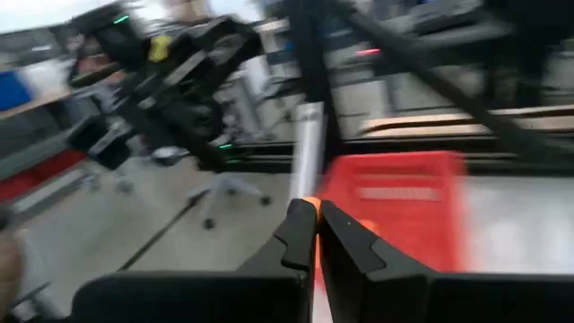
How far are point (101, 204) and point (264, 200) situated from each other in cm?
163.2

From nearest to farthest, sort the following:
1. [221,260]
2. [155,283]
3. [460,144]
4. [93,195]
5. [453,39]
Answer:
1. [155,283]
2. [460,144]
3. [453,39]
4. [221,260]
5. [93,195]

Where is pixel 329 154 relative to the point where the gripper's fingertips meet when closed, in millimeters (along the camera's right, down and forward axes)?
(42, -29, 262)

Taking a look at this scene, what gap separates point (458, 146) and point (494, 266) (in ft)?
0.514

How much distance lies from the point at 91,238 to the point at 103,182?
1107mm

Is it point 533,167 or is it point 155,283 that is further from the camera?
point 533,167

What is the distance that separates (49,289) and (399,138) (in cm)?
217.2

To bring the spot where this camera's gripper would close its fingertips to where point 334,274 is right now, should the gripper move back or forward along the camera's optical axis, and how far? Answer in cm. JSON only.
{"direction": "back", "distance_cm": 3.3}

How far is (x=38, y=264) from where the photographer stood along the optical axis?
1.958 m

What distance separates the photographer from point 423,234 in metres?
0.259

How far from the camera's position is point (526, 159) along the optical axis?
0.276 meters

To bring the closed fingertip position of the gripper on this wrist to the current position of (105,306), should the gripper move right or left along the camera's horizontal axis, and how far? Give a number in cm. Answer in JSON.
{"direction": "left", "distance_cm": 3.3}

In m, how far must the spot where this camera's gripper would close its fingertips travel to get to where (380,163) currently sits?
0.200

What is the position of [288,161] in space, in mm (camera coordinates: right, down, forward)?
(-1, -3, 424)

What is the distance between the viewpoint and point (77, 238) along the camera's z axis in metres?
2.130

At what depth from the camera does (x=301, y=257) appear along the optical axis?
0.206 feet

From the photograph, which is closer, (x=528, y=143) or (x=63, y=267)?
(x=528, y=143)

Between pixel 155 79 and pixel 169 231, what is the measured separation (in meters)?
1.743

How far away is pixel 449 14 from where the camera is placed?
0.665m

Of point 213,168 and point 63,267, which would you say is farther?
point 63,267

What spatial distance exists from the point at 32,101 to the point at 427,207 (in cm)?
252.1

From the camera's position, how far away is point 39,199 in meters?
2.664

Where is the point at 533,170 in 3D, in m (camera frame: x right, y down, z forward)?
(0.236, 0.007, 0.276)

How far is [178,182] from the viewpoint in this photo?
2492 mm

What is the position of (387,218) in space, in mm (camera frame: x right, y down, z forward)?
(98, 55, 288)

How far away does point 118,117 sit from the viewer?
1.076ft

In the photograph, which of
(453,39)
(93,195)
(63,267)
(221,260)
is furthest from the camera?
(93,195)
